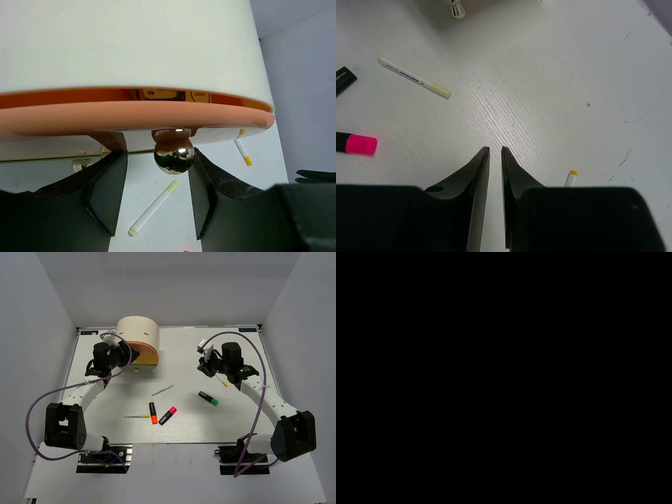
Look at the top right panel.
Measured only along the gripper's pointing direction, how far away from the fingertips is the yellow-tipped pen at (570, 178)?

6 centimetres.

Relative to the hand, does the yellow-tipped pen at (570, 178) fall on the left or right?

Right.

